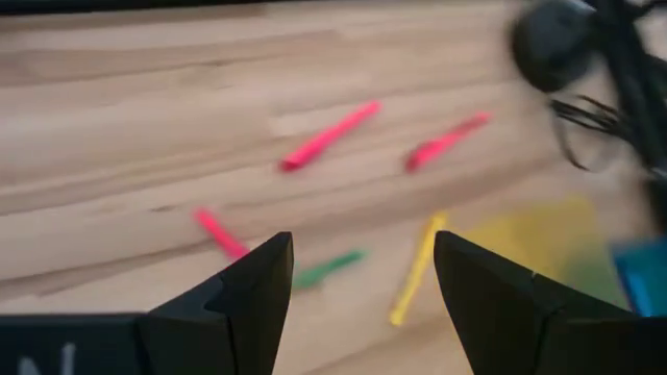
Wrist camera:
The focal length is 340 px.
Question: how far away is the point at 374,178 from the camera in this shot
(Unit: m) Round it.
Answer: 0.38

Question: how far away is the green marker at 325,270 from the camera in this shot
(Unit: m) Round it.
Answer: 0.34

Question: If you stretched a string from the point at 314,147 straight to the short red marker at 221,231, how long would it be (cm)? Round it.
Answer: 12

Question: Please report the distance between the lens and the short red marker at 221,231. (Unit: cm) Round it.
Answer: 32

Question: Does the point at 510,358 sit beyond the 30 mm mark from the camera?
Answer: yes

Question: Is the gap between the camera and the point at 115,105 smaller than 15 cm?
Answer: no

